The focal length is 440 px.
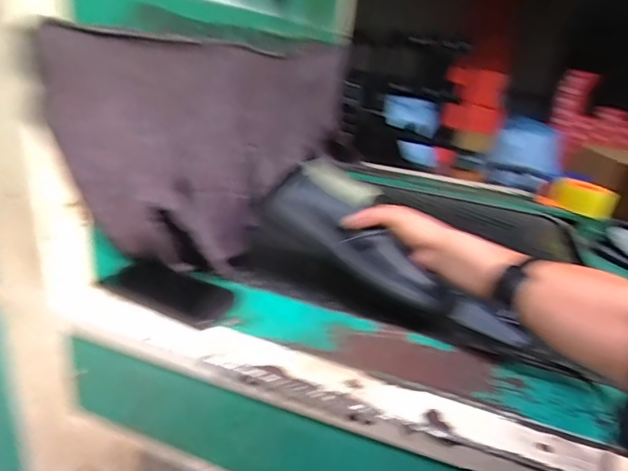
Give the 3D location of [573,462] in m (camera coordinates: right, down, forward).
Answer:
(0.222, 0.194, 0.379)

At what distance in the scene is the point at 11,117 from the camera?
0.42m

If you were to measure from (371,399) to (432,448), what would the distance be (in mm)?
67

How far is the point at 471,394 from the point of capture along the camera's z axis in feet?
1.45

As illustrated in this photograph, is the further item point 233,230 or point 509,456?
point 233,230

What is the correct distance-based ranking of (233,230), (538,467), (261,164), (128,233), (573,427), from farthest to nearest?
1. (261,164)
2. (233,230)
3. (128,233)
4. (573,427)
5. (538,467)

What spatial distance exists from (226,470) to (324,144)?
33.89 inches

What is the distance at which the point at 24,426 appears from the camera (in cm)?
61.3

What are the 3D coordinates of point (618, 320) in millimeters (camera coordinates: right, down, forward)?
(274, 77, 399)

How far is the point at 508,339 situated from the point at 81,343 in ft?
1.54

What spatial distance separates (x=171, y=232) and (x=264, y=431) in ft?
0.86

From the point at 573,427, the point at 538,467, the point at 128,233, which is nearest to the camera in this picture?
the point at 538,467

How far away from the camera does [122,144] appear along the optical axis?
50.0 cm

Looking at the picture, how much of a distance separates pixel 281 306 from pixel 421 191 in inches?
30.43

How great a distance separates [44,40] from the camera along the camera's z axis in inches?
16.09

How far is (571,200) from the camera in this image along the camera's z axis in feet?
3.85

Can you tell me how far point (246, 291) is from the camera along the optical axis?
562mm

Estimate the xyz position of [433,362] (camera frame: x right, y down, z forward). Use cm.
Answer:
(12.9, 13.7, 48.1)

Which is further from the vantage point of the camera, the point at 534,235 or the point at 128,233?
the point at 534,235

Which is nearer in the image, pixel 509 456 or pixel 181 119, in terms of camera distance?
pixel 509 456

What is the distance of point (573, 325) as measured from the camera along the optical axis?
0.43 metres

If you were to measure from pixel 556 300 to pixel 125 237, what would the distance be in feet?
1.58

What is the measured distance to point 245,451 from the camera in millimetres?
483
